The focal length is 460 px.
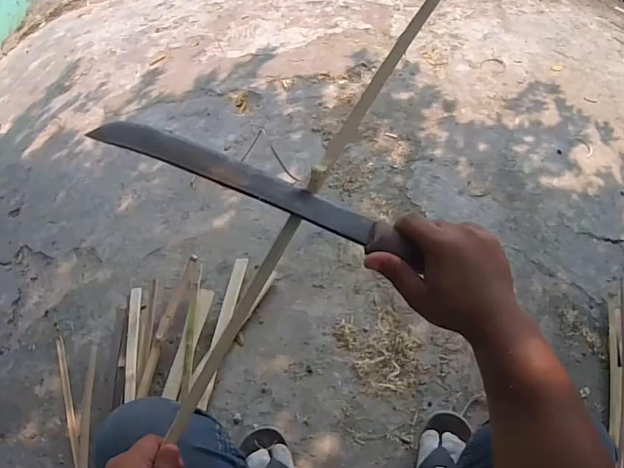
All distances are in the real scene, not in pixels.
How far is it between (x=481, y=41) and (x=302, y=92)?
727 millimetres

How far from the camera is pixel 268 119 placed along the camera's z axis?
127.4 centimetres

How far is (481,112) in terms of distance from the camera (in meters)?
1.247

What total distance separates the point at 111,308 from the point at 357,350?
53.9 centimetres

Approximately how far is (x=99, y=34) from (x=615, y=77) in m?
2.186

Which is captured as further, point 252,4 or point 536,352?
point 252,4

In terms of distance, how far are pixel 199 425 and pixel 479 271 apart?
314 millimetres

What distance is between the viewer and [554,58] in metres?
1.419

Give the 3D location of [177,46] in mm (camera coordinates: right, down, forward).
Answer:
(-530, -775, 1670)

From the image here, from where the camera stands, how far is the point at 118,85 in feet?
4.891

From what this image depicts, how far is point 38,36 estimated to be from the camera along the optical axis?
201.8 centimetres

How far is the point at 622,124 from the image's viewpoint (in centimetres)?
119.4

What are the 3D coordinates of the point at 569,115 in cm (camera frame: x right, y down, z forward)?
(79.1, -39.8, 122.1)

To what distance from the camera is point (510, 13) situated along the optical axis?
1649 millimetres

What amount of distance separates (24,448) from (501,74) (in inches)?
66.81

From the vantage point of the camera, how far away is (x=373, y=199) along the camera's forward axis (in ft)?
3.522

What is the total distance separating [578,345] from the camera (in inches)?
32.64

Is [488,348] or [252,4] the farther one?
[252,4]

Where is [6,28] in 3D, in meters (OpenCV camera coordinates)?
(-1.733, -1.285, 1.996)

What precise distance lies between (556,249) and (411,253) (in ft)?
2.456
